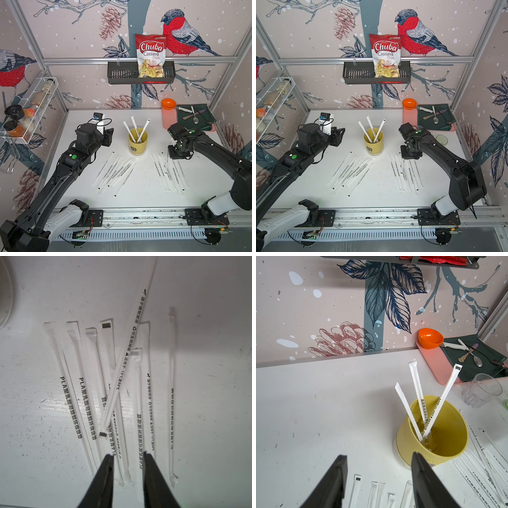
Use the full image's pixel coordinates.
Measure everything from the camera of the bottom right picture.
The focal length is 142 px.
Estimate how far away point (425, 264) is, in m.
0.313
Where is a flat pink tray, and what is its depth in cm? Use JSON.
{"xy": [433, 365], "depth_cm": 60.0}
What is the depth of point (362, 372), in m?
0.528
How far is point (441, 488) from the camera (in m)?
0.065
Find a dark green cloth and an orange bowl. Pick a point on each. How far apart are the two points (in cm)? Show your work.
Dark green cloth: pixel (486, 354), depth: about 68.5 cm
Orange bowl: pixel (430, 337), depth: about 66.4 cm
Offset across the image: about 28.5 cm
Depth offset = 68.5 - 66.4 = 2.1 cm
Distance = sqrt(offset across the image^2 + depth offset^2) = sqrt(28.5^2 + 2.1^2) = 28.6 cm
